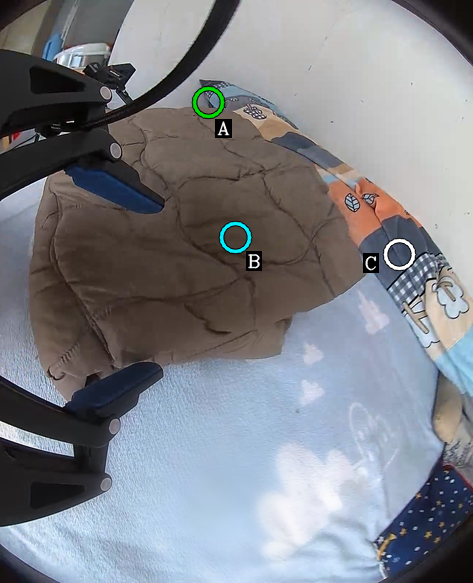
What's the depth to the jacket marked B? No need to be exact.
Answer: 7 inches.
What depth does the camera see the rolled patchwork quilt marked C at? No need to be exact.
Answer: 15 inches.
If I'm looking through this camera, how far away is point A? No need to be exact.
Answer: 35 inches.
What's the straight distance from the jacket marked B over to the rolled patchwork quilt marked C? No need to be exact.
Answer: 17 inches.
